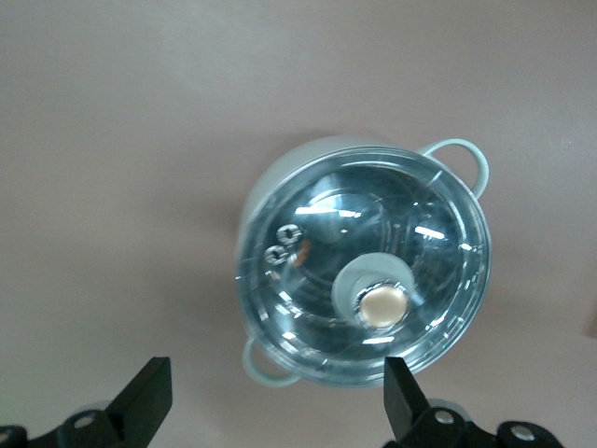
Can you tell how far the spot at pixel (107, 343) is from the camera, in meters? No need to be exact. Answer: 0.47 m.
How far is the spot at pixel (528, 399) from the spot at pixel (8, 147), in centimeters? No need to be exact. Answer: Straight line: 78 cm.
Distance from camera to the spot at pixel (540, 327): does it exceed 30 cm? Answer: Yes.
